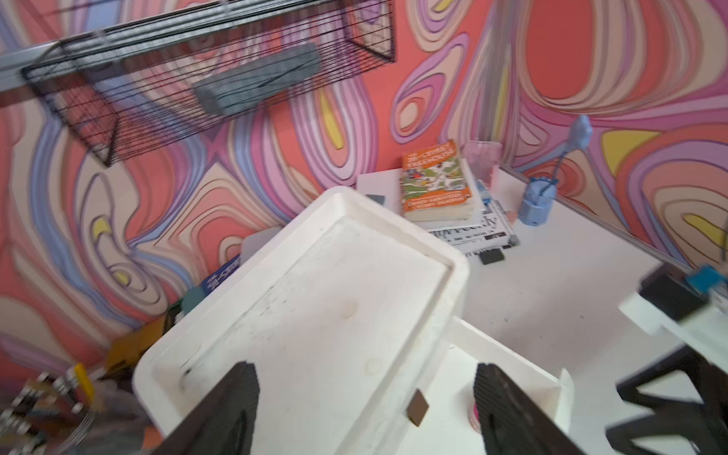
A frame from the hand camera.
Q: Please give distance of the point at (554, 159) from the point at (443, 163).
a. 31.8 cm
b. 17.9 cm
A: a. 31.8 cm
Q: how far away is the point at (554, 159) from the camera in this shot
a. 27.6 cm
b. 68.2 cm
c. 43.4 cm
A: b. 68.2 cm
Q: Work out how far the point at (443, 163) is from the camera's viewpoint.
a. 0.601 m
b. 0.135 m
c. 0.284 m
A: a. 0.601 m
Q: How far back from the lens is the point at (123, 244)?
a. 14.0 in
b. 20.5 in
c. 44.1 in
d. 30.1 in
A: b. 20.5 in
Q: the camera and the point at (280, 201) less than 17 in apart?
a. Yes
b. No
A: b. No
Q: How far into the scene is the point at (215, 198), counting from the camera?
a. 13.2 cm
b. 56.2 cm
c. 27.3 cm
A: b. 56.2 cm
